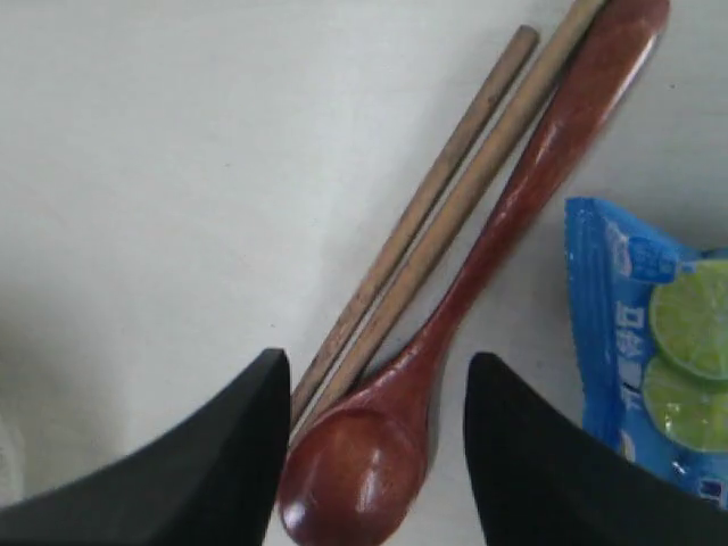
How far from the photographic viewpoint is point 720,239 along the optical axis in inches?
5.83

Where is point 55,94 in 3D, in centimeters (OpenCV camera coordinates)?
(-10.1, -5.1, 18.6)

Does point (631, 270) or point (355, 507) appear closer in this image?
point (631, 270)

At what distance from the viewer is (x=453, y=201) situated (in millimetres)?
159

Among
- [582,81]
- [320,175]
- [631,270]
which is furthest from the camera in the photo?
[320,175]

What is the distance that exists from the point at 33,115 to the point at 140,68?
0.043 meters

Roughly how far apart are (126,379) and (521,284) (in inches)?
5.46

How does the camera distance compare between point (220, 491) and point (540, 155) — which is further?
point (540, 155)

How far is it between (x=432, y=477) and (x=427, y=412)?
23 mm

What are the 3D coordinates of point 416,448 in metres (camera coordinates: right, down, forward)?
(0.016, 0.060, 0.171)

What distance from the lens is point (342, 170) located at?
16.8cm

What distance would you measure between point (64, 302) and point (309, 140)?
107 mm

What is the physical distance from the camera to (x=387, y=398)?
0.562 feet

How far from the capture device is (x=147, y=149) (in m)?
0.182

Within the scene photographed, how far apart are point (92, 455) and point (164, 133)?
0.399ft

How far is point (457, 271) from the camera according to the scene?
0.165 meters

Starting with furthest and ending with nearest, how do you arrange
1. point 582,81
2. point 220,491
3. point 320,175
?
point 320,175, point 582,81, point 220,491

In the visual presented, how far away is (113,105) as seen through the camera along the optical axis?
0.597ft

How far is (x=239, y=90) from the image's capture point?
0.171m

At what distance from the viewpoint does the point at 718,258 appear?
11.0cm

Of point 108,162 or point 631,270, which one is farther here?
point 108,162

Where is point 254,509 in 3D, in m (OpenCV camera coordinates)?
(-0.015, 0.036, 0.078)

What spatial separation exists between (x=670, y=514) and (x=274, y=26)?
0.501 feet
